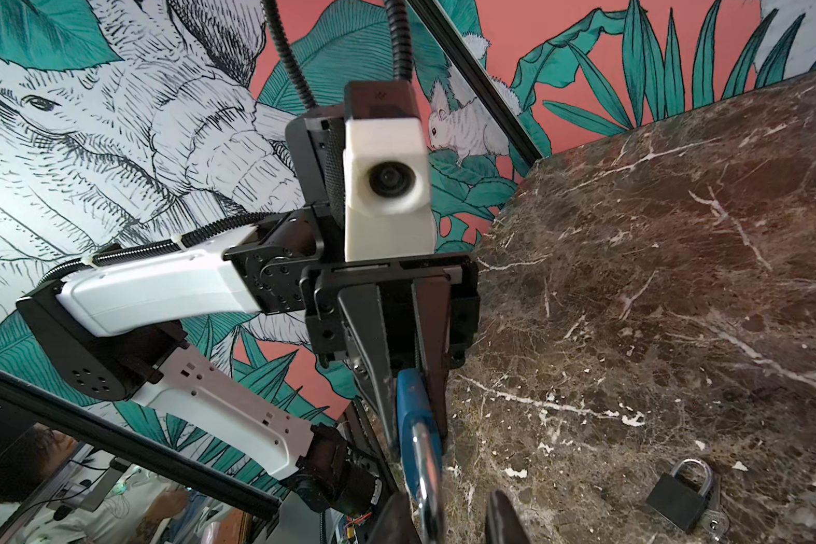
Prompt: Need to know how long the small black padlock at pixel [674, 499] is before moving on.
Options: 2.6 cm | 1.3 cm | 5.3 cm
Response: 5.3 cm

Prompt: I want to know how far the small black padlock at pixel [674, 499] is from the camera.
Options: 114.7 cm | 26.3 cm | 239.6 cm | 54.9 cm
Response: 26.3 cm

